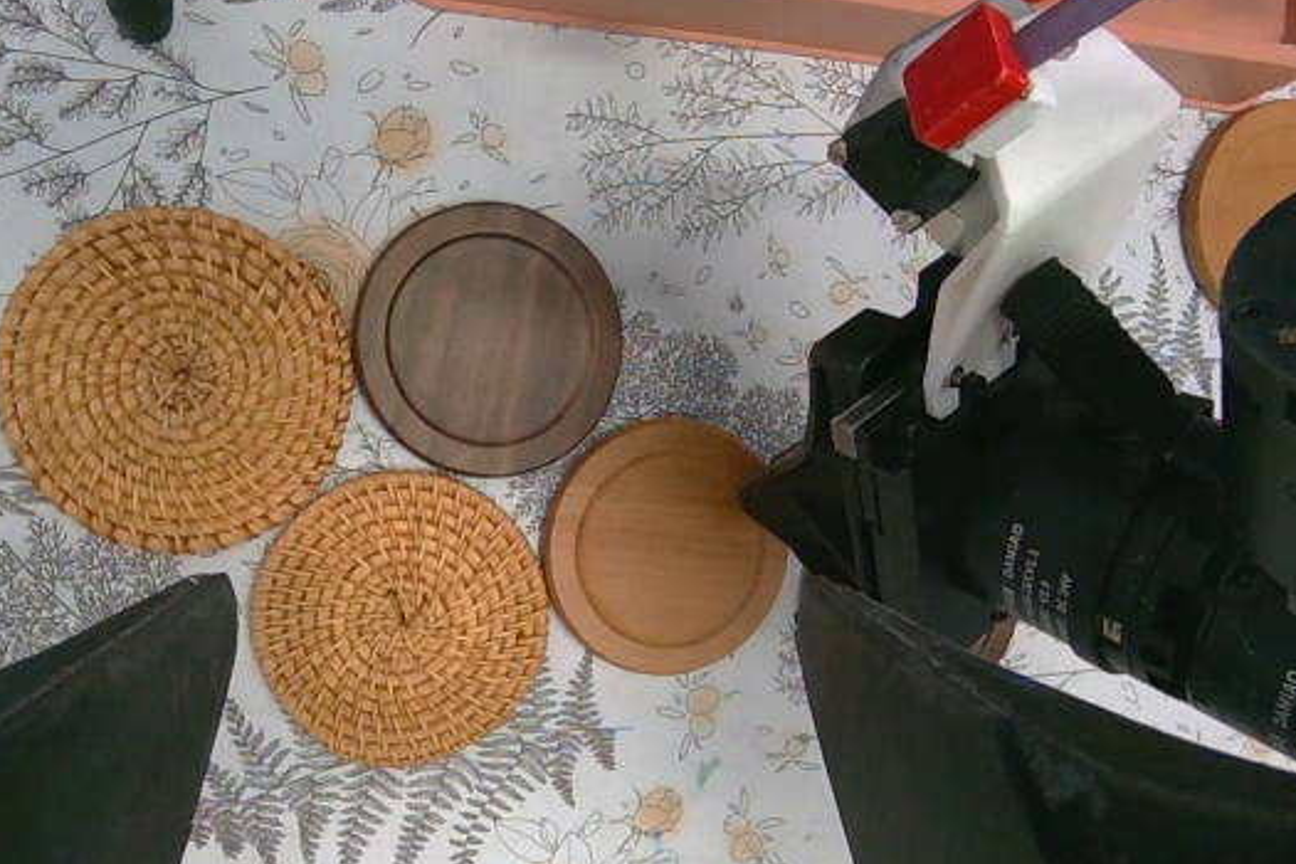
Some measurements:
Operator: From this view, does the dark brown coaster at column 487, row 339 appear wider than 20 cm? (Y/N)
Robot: N
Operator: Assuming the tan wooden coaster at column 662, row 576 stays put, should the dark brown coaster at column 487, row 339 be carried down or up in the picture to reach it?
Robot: down
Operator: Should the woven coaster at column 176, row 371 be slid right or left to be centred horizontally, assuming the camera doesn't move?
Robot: right
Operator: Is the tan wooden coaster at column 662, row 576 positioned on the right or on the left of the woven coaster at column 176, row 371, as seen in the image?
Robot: right
